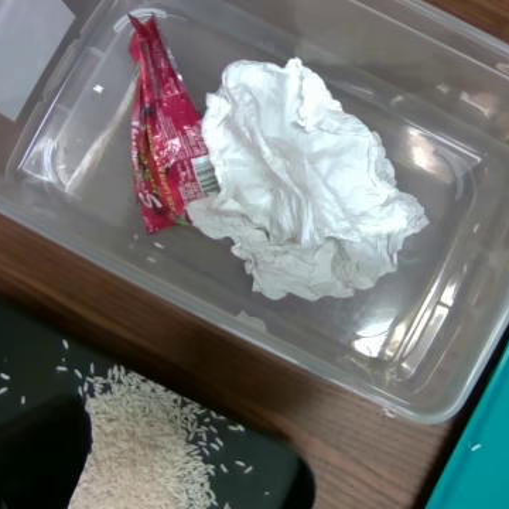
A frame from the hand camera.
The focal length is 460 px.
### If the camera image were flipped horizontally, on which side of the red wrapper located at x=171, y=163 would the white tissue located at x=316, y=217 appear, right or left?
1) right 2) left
2

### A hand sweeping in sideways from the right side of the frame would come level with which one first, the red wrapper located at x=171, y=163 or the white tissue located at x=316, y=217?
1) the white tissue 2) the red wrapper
1

